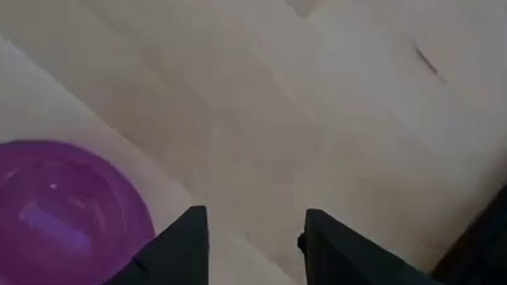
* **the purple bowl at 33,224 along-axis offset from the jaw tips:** 13.4 centimeters.
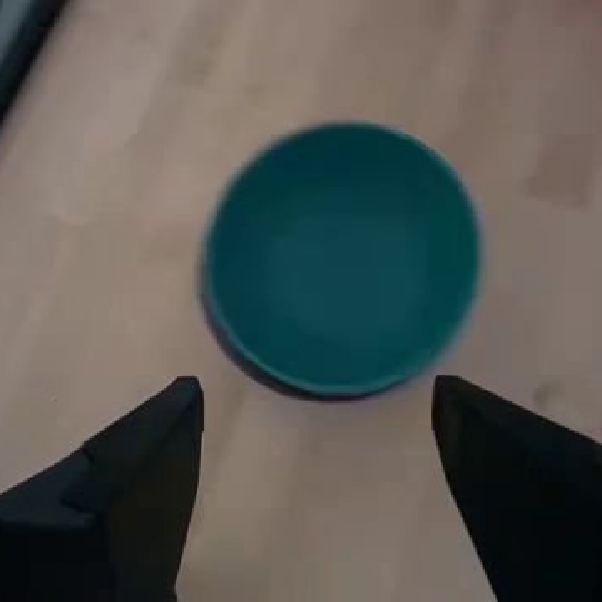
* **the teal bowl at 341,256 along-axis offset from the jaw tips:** 22.4 centimeters.
